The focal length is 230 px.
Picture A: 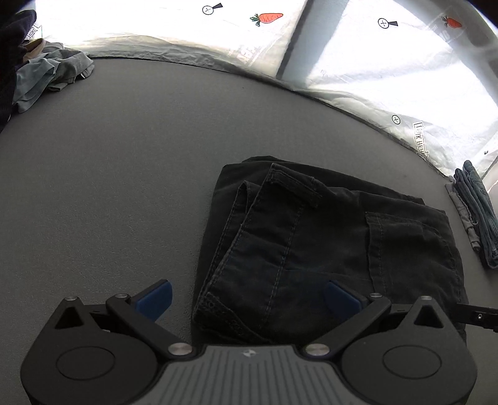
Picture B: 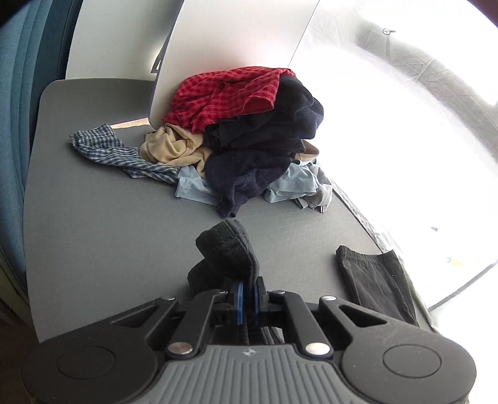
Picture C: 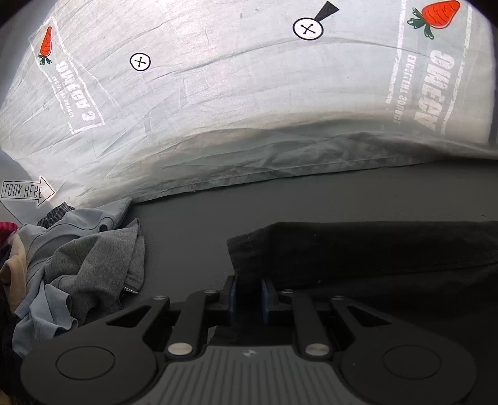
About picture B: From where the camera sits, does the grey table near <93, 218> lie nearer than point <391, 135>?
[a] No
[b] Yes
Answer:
b
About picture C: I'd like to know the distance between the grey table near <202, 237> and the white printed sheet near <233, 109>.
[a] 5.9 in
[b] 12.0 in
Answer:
a
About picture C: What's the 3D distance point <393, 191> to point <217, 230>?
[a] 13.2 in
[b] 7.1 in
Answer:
b
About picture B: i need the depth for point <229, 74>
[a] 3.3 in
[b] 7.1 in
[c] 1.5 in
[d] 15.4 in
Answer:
d
